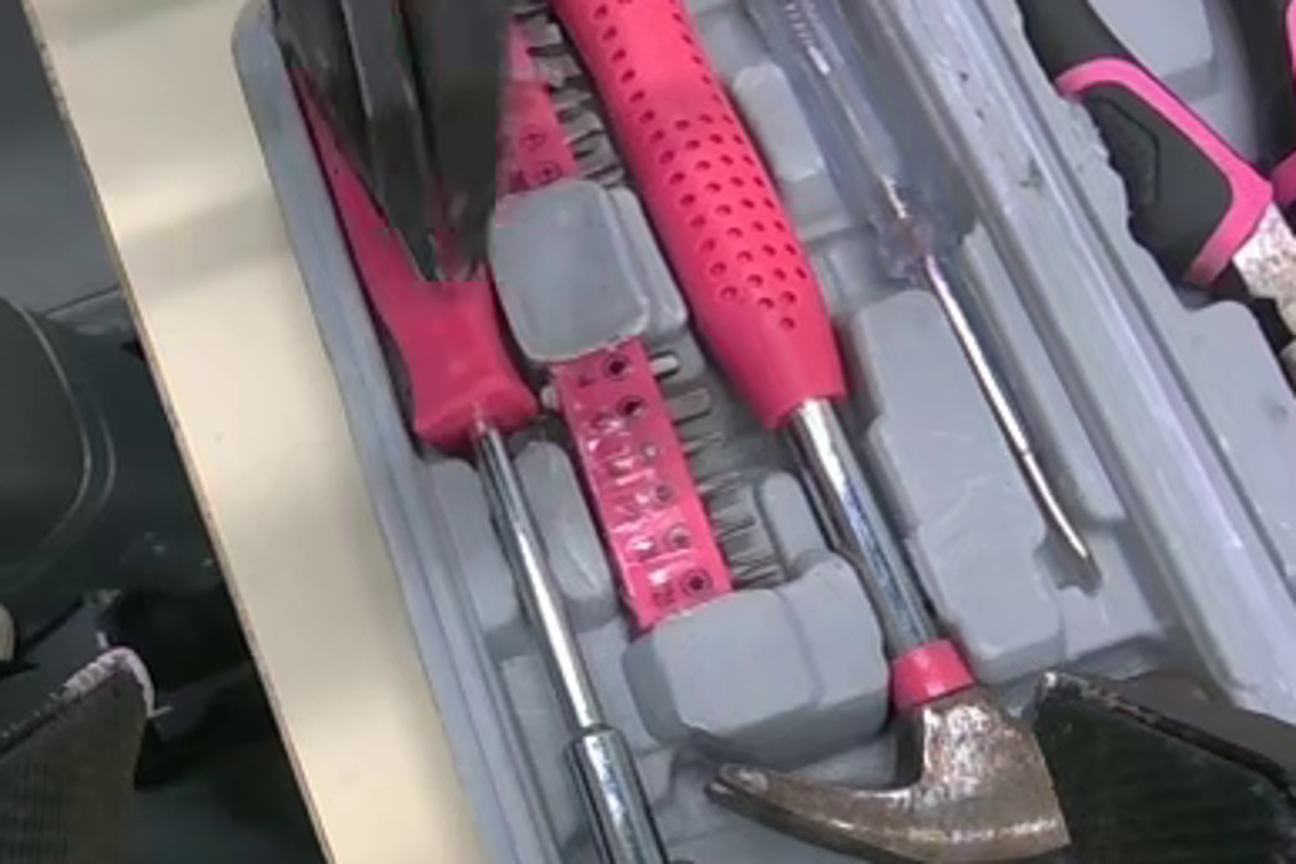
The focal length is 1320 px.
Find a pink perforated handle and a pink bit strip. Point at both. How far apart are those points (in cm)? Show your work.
Pink perforated handle: pixel (701, 175), depth ≈ 22.4 cm
Pink bit strip: pixel (1093, 75), depth ≈ 22.6 cm
Difference in the image plane ≈ 7.1 cm
Depth difference = 22.6 - 22.4 = 0.2 cm
Distance = √(difference in the image plane² + depth difference²) = √(7.1² + 0.2²) = 7.1 cm
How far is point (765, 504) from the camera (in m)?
0.216
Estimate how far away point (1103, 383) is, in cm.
20.8
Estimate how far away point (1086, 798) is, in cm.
9.6
